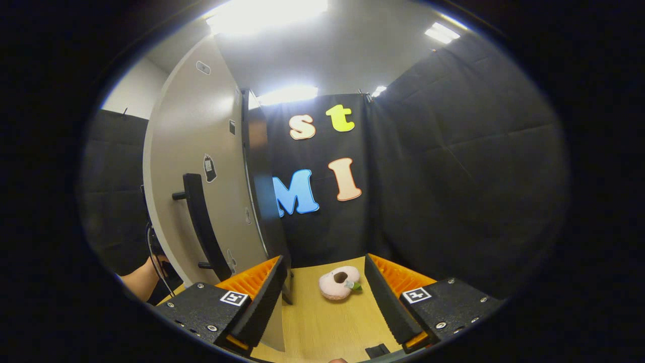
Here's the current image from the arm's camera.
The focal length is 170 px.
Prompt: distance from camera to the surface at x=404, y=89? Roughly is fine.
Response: Approx. 0.71 m.

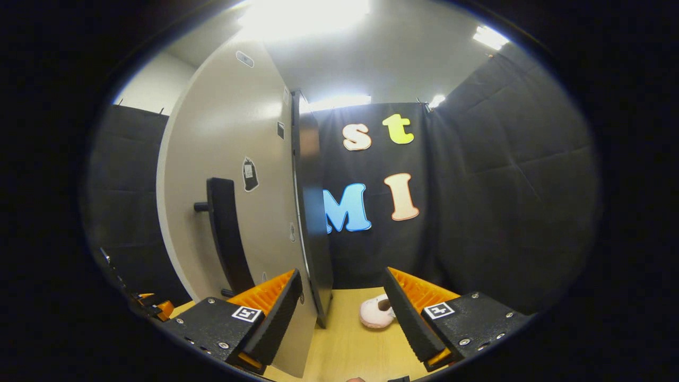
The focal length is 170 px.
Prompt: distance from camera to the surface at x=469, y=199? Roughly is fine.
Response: Approx. 0.64 m.

